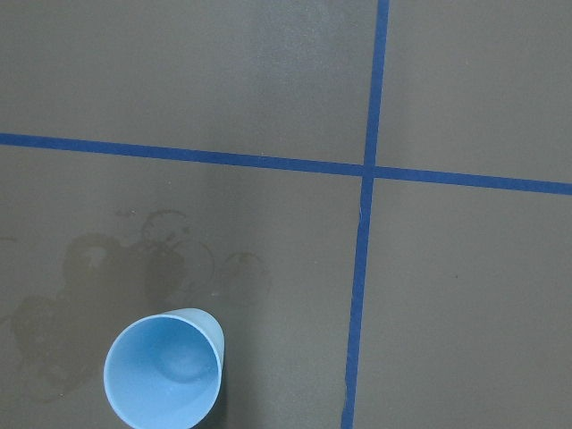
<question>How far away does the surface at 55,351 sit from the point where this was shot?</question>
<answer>About 0.351m</answer>
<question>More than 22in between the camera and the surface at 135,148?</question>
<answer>No</answer>
